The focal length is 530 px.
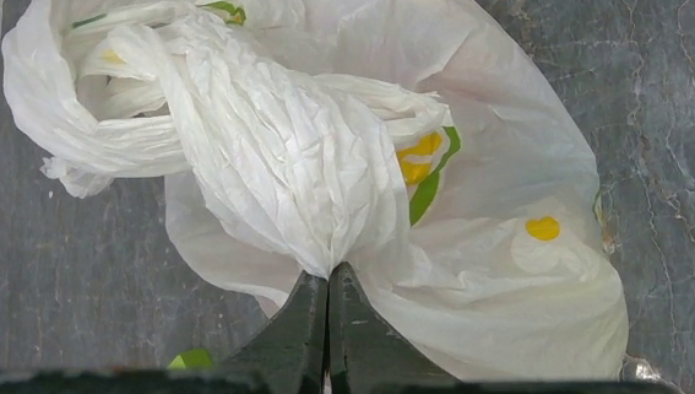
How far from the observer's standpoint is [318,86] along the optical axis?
0.146m

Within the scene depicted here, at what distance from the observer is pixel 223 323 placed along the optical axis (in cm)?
38.3

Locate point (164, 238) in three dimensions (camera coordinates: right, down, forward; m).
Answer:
(-0.148, 0.034, 0.425)

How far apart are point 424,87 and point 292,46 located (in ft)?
0.191

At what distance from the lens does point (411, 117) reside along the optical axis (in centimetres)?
16.4

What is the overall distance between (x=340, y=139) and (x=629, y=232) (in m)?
0.171

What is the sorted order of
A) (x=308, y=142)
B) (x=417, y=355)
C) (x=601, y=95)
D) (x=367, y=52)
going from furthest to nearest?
1. (x=601, y=95)
2. (x=367, y=52)
3. (x=308, y=142)
4. (x=417, y=355)

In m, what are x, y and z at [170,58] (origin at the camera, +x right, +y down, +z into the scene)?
(-0.051, -0.040, 0.154)

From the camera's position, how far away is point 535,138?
23.3 centimetres

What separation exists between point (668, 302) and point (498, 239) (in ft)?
0.369

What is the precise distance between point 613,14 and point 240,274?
0.684 ft

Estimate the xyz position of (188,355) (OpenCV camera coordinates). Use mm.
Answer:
(-115, 114, 378)

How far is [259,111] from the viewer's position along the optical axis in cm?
14.1

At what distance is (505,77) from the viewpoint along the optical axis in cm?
22.9

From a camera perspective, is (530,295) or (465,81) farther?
(465,81)

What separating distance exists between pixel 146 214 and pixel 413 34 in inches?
11.90

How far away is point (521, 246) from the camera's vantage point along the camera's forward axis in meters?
0.177

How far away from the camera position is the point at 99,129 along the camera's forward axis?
15.2 centimetres

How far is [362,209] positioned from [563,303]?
0.272ft

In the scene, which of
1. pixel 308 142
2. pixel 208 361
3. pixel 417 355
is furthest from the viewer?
pixel 208 361

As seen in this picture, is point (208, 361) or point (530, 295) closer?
point (530, 295)

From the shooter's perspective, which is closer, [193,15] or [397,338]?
[397,338]

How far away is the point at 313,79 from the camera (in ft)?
0.509
